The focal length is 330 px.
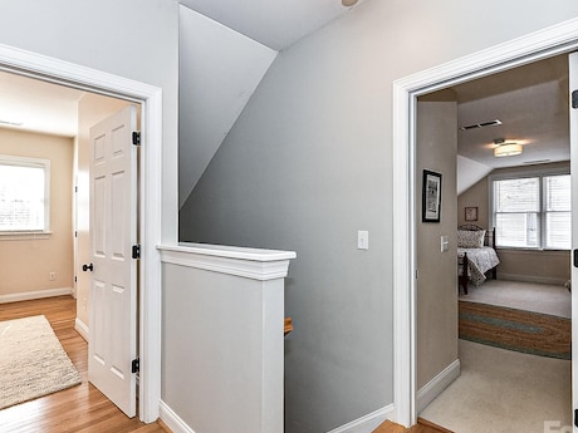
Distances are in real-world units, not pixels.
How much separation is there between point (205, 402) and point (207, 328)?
0.40 metres

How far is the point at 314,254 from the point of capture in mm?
2626

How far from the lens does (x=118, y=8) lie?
2016 mm

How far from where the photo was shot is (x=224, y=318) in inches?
63.2

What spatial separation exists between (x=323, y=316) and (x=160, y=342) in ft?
3.86

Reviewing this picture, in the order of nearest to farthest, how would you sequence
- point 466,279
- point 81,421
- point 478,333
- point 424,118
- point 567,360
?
point 81,421 → point 424,118 → point 567,360 → point 478,333 → point 466,279

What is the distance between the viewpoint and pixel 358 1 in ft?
7.56

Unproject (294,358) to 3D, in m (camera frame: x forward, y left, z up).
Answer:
(2.77, -0.04, -1.19)

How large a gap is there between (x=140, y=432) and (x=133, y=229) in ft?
4.13

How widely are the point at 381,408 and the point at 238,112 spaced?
282 centimetres

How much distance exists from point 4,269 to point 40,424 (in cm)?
393

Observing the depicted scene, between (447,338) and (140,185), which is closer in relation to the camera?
(140,185)

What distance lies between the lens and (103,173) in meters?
2.52

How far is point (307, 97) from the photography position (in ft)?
8.88

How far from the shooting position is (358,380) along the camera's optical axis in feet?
7.44

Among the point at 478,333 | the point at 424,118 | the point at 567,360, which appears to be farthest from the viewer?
the point at 478,333

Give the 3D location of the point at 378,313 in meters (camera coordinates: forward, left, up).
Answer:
(2.17, -0.57, -0.63)

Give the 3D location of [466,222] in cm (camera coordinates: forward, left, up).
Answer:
(805, -413, -16)

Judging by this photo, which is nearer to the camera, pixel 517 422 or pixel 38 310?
pixel 517 422

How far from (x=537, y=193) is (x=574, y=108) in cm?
684

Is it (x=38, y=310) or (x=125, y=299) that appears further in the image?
(x=38, y=310)

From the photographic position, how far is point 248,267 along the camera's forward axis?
1.47 metres

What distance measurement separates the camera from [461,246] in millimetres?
7349
